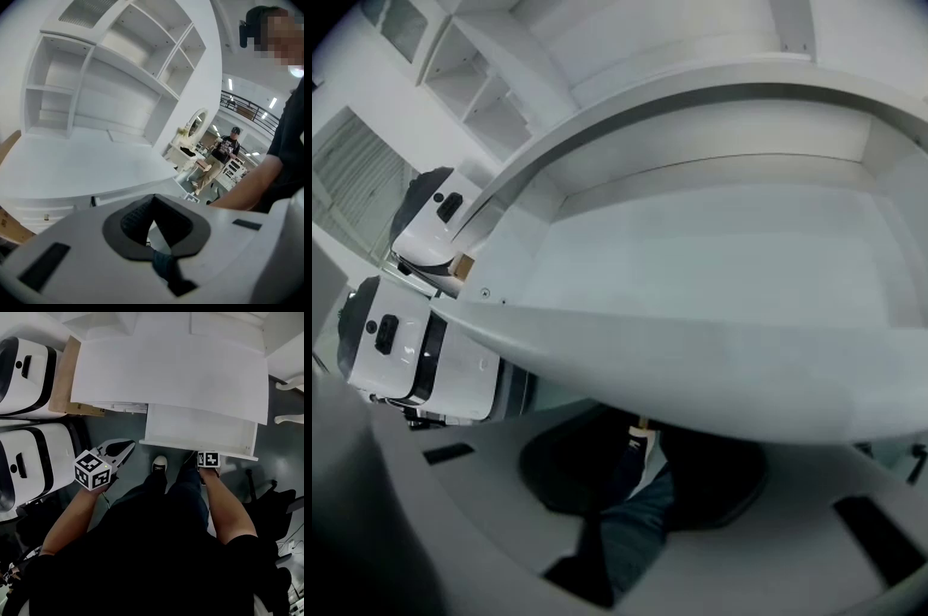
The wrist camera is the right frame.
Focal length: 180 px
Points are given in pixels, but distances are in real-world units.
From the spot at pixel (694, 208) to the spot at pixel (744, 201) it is 56 millimetres.
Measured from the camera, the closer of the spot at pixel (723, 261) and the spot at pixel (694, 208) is the spot at pixel (723, 261).
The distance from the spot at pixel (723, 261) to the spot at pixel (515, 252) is 303 millimetres.
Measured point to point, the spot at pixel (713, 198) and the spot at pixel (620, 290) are 147 millimetres apart.
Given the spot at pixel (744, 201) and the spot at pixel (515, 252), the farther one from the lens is the spot at pixel (515, 252).
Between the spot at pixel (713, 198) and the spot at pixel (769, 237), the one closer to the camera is the spot at pixel (769, 237).
